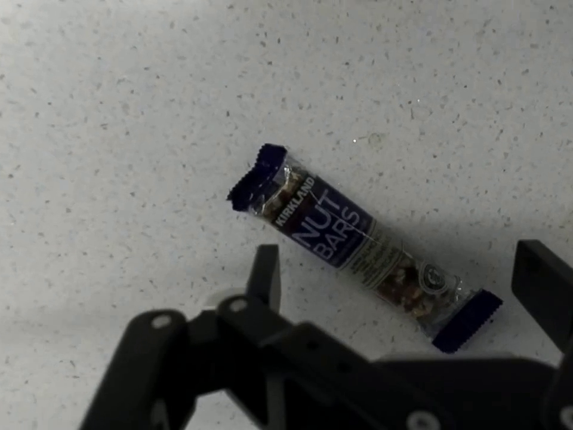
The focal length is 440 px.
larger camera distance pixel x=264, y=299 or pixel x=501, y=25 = Pixel x=501, y=25
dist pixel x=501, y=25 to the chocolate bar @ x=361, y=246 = 13.9 centimetres
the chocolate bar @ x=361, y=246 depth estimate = 23.1 centimetres
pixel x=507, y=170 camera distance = 24.1 centimetres
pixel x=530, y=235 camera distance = 25.0 centimetres
